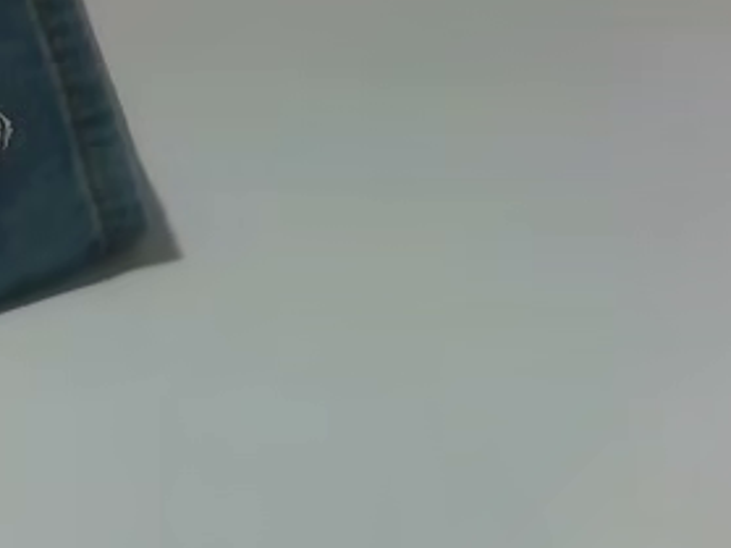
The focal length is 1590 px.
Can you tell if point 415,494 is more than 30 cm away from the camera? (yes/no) Yes.
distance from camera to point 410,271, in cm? 53.2 cm.
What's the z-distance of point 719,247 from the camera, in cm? 54.7 cm.
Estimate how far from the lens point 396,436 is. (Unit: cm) 48.0 cm.
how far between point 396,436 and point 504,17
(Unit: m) 0.224 m.
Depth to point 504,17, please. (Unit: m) 0.639 m.
